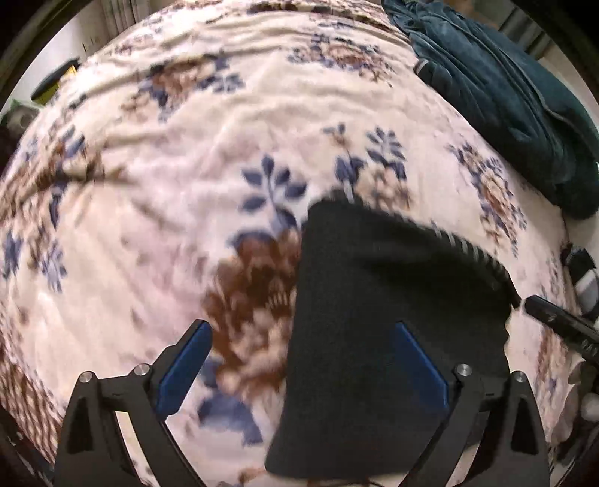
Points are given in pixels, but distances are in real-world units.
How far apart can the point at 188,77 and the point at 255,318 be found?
347mm

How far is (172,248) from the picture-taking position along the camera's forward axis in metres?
0.180

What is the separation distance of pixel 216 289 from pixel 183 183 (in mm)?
111

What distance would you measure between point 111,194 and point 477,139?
612mm

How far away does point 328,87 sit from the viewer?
279 millimetres

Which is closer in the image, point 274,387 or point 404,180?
point 274,387

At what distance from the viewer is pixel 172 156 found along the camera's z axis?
203 mm

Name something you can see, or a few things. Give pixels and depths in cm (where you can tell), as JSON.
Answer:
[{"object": "floral fleece blanket", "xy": [187, 180], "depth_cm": 20.0}, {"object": "grey-and-black ribbed band", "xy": [483, 259]}, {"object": "dark teal cloth", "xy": [498, 94]}]

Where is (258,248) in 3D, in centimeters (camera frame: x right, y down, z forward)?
(-3.7, -0.4, 19.5)

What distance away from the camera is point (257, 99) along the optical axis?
245 mm

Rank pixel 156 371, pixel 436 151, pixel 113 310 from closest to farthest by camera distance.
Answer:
pixel 156 371 < pixel 113 310 < pixel 436 151

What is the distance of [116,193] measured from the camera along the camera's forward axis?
0.586ft

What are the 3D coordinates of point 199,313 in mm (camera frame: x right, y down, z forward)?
(-84, 49, 171)

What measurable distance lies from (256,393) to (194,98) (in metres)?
0.346

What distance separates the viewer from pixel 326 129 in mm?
251

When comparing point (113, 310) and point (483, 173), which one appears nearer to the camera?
point (113, 310)

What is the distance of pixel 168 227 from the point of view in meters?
0.184

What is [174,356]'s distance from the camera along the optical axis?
74 mm
